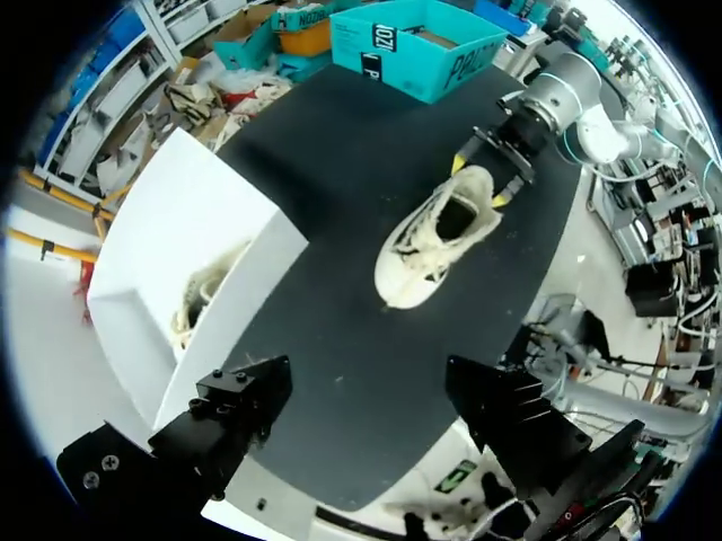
distance from camera to point 320,436 (cm) ... 33
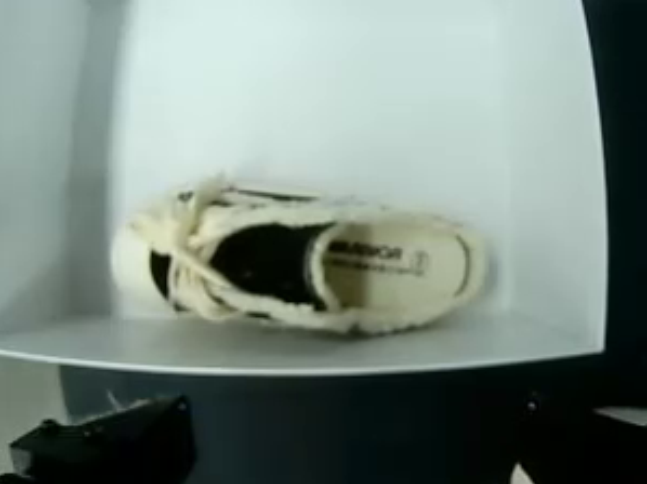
distance from camera to point 336,340 (cm) ... 27
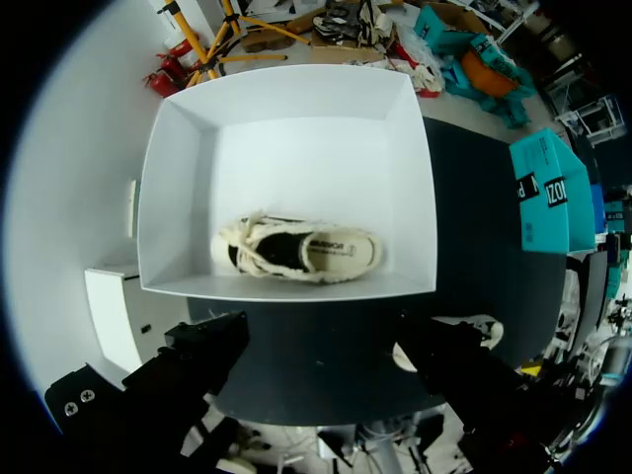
distance from camera to point 198,134 (cm) ... 33
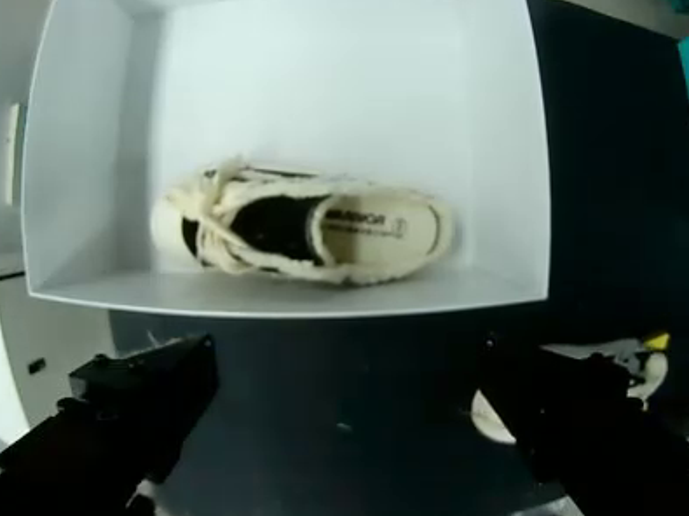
distance from camera to point 47,192 (cm) ... 23
